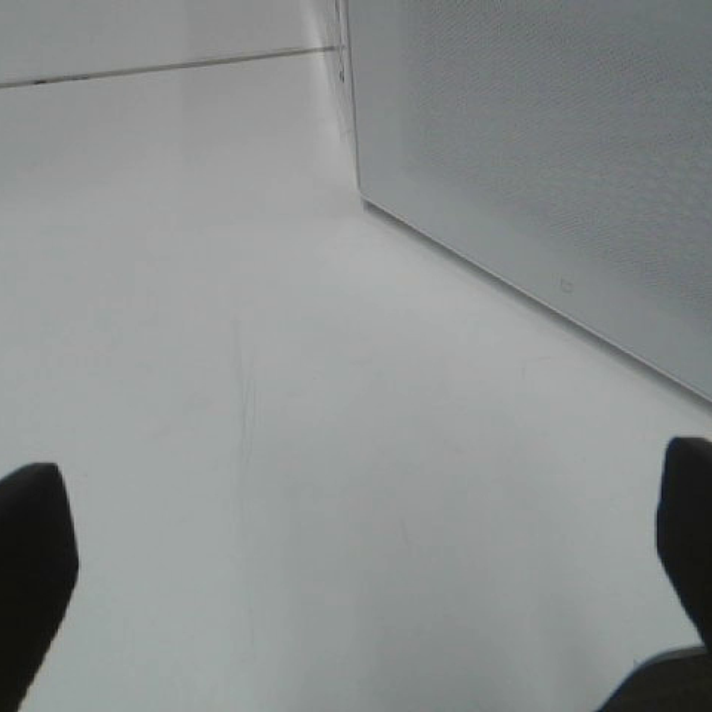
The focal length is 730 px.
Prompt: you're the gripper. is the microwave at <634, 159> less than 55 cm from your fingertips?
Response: Yes.

